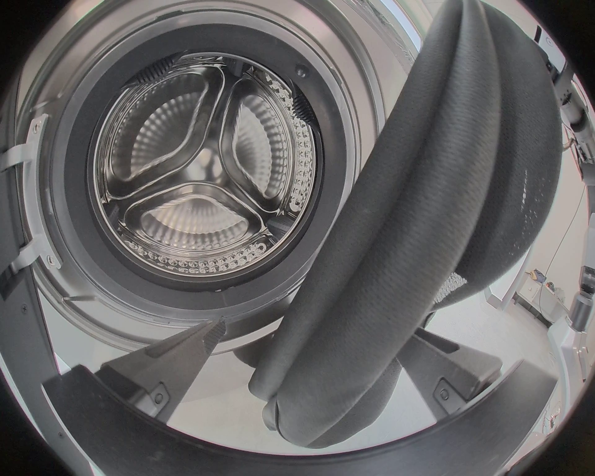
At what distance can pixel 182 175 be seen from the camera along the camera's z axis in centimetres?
31.7

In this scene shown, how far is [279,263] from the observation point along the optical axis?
0.27 meters

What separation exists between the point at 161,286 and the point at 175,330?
0.06 meters

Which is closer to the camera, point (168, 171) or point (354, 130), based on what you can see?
point (354, 130)

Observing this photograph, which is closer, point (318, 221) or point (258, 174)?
point (318, 221)

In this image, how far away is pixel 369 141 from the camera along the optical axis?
203 millimetres

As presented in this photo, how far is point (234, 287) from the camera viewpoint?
234 mm

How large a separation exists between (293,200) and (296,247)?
0.23 m

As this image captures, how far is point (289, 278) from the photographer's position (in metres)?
0.23

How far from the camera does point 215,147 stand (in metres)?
0.34

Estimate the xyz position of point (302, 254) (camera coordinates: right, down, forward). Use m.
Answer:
(0.009, 0.029, 0.253)

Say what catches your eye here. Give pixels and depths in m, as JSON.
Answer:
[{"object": "drum", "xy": [191, 166], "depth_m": 0.322}]

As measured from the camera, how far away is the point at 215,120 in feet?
1.03

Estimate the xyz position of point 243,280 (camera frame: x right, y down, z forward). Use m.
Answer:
(-0.085, 0.071, 0.247)

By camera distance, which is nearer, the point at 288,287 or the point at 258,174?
the point at 288,287

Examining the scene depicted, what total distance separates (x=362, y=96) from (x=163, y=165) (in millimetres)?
415

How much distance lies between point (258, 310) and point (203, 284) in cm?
9.0

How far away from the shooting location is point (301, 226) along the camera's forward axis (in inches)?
10.88
